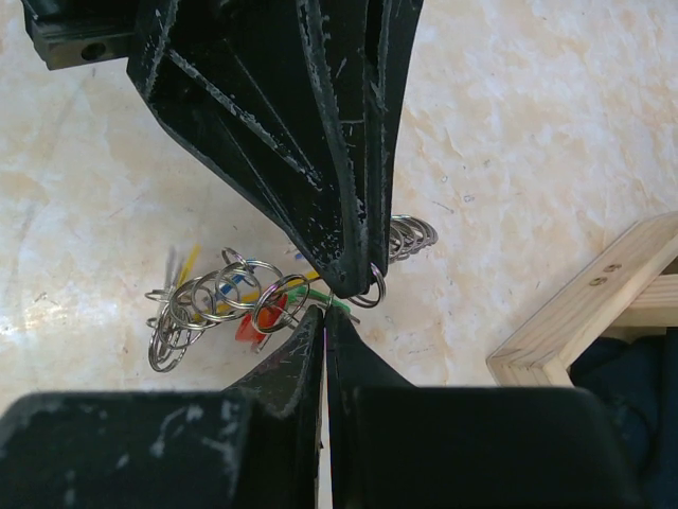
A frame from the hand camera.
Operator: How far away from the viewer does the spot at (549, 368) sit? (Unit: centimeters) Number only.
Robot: 25.3
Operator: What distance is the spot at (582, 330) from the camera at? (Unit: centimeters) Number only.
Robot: 26.9
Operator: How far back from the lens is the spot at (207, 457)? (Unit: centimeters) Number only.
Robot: 3.1
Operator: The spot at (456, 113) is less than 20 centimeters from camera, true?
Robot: No
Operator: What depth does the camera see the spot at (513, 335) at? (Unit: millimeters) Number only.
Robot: 309
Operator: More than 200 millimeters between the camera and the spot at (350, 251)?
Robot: No
